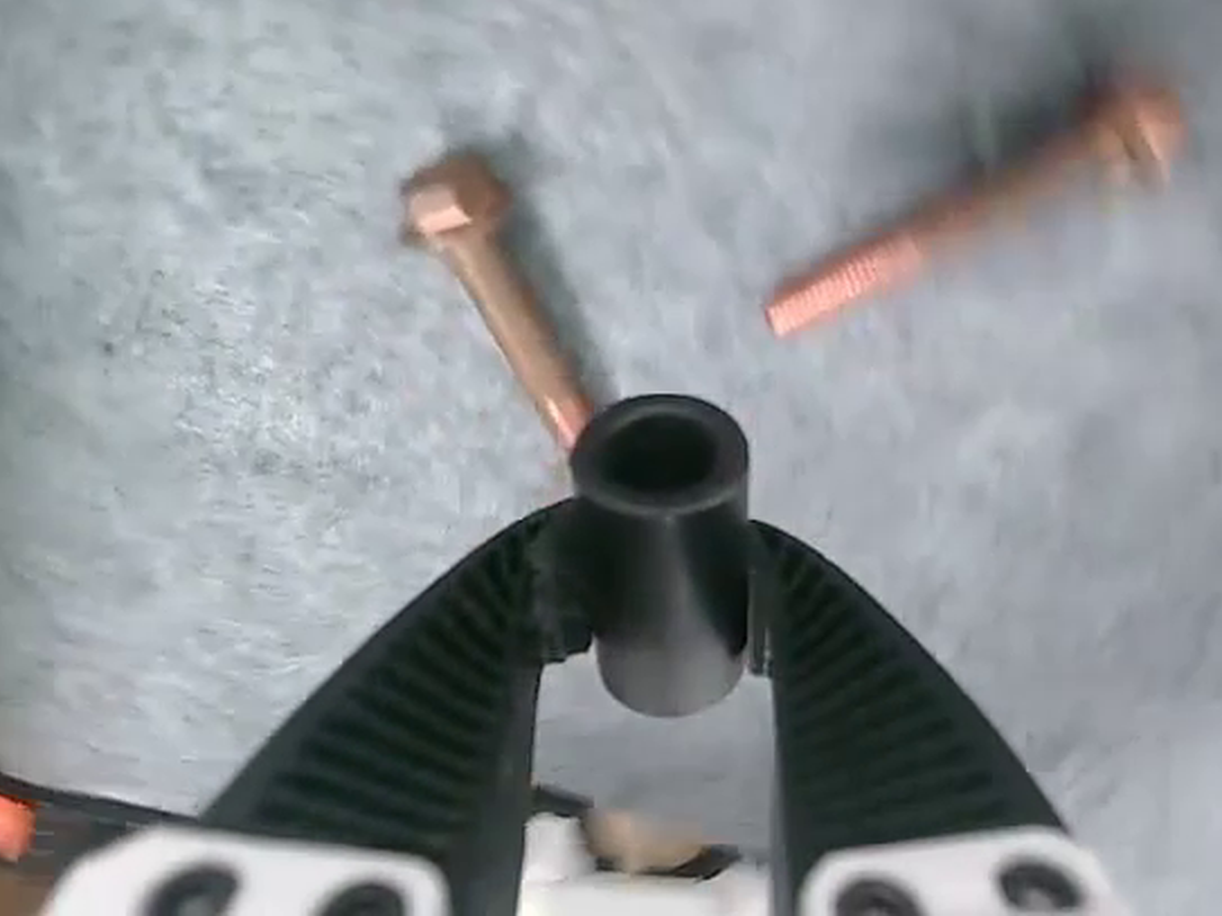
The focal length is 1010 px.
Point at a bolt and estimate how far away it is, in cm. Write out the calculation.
Position in the image: (1130, 138)
Edge pixels: (804, 272), (1180, 116)
Apparent size = sqrt((1180 - 804)^2 + (272 - 116)^2) = 407 px
Physical size: about 6.6 cm
Distance from the camera = focal length * physical size / apparent size = 1010 * 6.6 / 407 = 16.4 cm
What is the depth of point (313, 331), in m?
0.198
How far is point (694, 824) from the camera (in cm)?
27.1
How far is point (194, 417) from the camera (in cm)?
20.9
